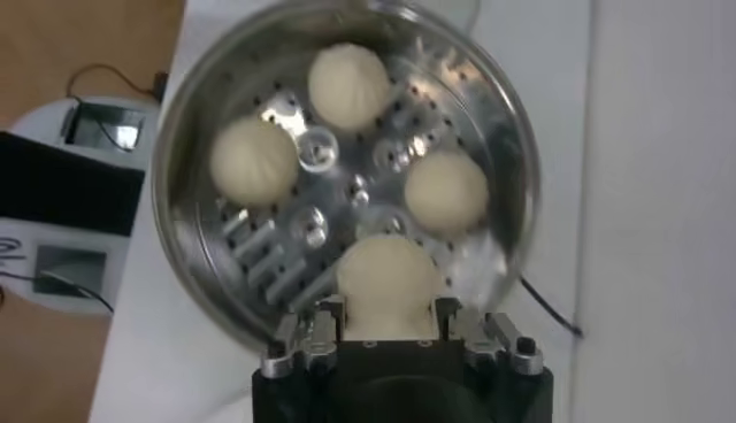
Input: Depth estimate for the spot at (153, 122), please. Reply in plain English.
Output: The depth of the spot at (153, 122) is 40.7 in.
Input: Compute the depth of the spot at (200, 154) in camera coordinates. Reply in plain English.
Output: The photo places the spot at (200, 154) at a depth of 13.3 in.
Input: In terms of depth, which comes first from the camera: the spot at (557, 316) or the spot at (98, 316)? Reply in plain English.
Output: When the spot at (557, 316) and the spot at (98, 316) are compared by distance to the camera, the closer is the spot at (557, 316).
Input: What depth does the camera see the spot at (684, 369) at? Reply in plain English.
Output: Seen from the camera, the spot at (684, 369) lies at a depth of 19.6 in.
